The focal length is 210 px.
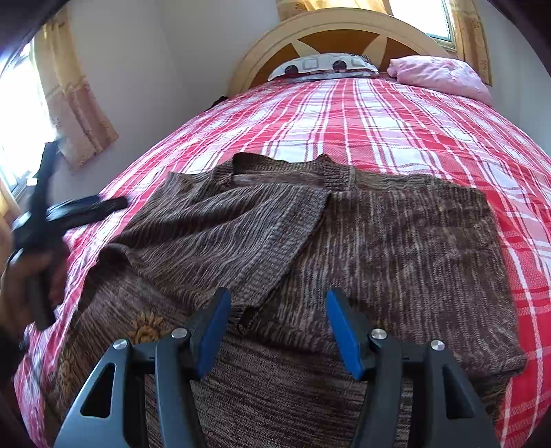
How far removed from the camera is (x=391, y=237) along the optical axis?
0.450 ft

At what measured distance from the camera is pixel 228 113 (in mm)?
685

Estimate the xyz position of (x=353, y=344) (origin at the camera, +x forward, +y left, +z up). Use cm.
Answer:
(7.0, -2.9, -4.1)

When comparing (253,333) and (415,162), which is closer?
(253,333)

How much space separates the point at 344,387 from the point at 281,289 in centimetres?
7.5

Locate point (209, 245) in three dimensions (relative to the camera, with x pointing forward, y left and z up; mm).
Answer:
(183, 61, -8)

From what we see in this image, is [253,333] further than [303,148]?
No

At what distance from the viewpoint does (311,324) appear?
4.57 inches

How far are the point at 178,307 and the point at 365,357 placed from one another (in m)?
0.141

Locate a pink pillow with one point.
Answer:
[440, 75]

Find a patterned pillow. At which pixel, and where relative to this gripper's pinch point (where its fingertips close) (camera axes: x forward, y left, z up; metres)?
(320, 65), offset (0.744, -0.233, 0.988)

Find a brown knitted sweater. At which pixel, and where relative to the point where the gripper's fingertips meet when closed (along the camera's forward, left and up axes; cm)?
[395,241], offset (0.5, -8.3, 3.3)

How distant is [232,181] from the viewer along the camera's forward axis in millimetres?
250

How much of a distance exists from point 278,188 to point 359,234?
9.2 cm

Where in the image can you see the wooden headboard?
(338,31)

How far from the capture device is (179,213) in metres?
0.223

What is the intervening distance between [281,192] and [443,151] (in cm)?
25.1

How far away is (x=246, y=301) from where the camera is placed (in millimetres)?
133

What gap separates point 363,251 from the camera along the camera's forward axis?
13.9 centimetres

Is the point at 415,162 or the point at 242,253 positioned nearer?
the point at 242,253

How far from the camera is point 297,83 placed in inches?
36.80
